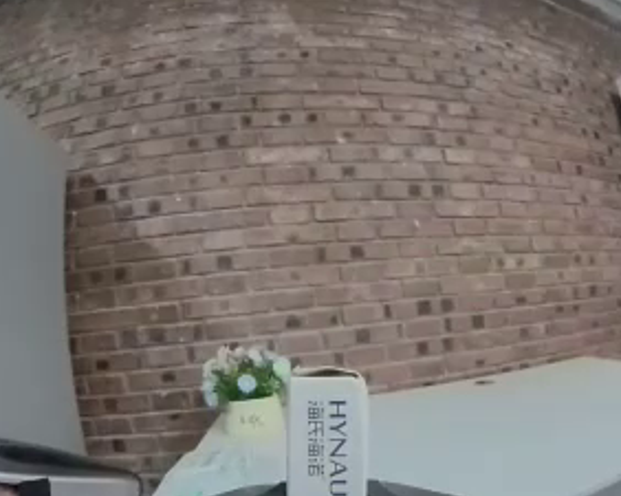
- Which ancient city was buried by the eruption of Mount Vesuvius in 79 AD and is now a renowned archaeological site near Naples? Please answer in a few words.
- Pompeii.
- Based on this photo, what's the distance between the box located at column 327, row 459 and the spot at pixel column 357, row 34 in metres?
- roughly 1.278 m
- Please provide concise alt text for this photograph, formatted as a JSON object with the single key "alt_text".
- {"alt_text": "A wrist-camera view of a white box with printed lettering and a pale yellow pot of artificial-looking flowers on a white surface, in front of a brick-patterned wall."}
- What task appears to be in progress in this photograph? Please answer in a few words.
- Apparently grasping or moving a white box.
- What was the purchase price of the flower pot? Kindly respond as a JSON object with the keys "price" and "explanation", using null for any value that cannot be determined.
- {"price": null, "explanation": "The purchase price cannot be determined from the photograph."}
